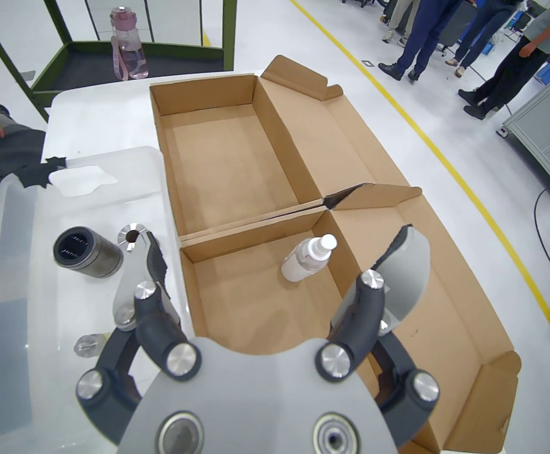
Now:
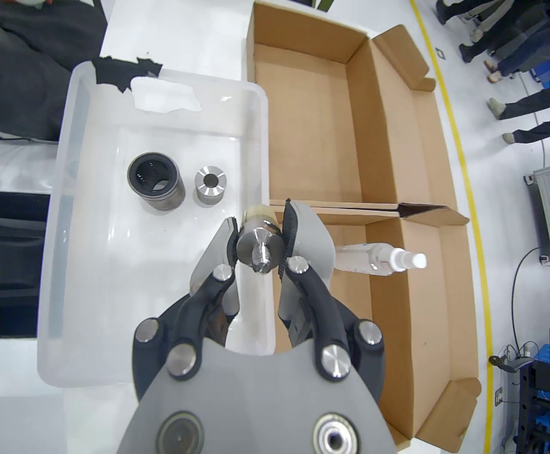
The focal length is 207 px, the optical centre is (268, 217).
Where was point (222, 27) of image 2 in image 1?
[139, 113]
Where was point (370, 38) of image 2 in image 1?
[259, 76]
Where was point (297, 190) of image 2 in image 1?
[232, 218]
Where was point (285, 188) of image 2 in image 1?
[220, 221]
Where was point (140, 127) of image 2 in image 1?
[77, 211]
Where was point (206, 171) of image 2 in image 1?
[127, 229]
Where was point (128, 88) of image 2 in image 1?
[48, 184]
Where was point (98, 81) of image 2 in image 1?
[24, 186]
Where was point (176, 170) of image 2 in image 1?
[93, 235]
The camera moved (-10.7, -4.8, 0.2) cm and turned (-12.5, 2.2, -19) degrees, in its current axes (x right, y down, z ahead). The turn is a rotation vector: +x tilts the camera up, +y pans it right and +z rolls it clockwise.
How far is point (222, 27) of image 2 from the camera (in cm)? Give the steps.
Match in image 1: (139, 113)
Lens distortion: too large to triangulate
Depth ≈ 35.1 cm
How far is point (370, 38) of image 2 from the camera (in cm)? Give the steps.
Match in image 1: (259, 76)
Lens distortion: too large to triangulate
Depth ≈ 35.0 cm
